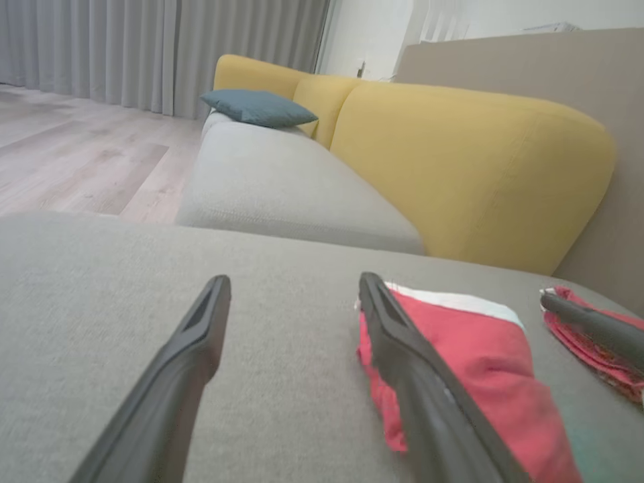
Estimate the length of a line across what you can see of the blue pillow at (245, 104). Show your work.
Physical span ≈ 65.2 cm
Endpoints: (201, 96), (316, 119)
Span in the image = √((316 - 201)² + (119 - 96)²) = 117 px
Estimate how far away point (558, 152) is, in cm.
63.0
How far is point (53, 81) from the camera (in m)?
3.116
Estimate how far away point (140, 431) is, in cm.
5.7
